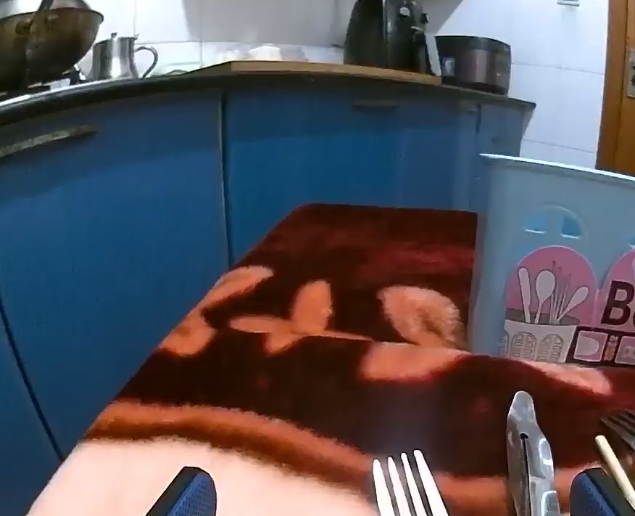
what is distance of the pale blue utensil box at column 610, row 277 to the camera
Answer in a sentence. The distance between the camera and the pale blue utensil box at column 610, row 277 comes out to 0.20 metres.
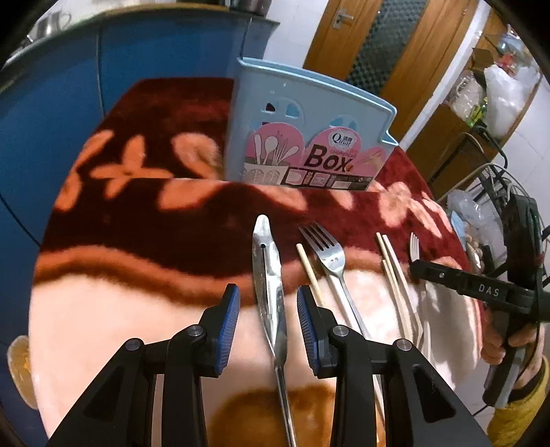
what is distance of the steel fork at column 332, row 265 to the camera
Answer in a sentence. The distance between the camera and the steel fork at column 332, row 265 comes out to 0.16 metres.
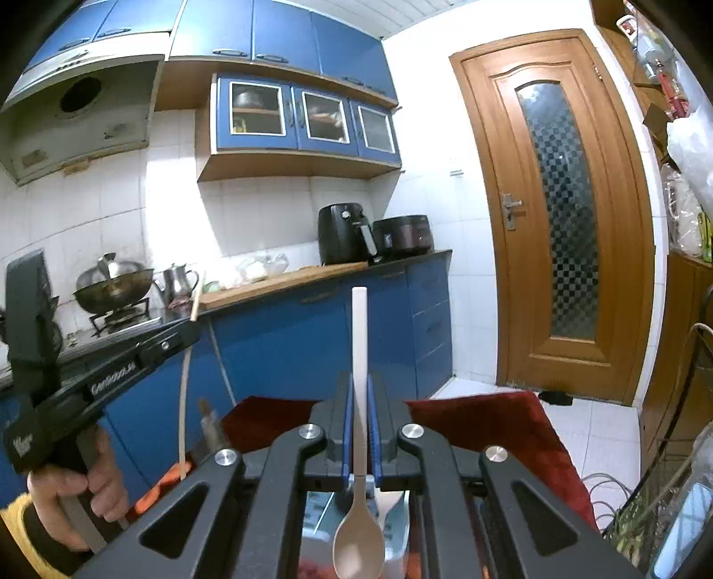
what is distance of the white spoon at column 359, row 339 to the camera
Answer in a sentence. The distance between the camera and the white spoon at column 359, row 339 comes out to 0.13 metres.
